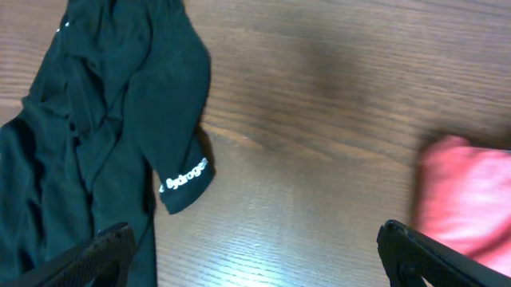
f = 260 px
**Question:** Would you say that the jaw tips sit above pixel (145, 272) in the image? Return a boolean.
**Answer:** True.

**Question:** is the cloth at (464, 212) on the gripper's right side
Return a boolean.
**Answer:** True

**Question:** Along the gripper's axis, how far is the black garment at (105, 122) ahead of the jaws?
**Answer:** 192 mm.

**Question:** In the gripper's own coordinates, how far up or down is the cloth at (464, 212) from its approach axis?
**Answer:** Down: 79 mm.

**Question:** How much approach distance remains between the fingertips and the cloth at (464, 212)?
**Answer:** 103 mm.

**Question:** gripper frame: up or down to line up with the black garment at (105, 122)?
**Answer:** Down.

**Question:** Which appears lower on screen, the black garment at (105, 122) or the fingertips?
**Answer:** The fingertips.

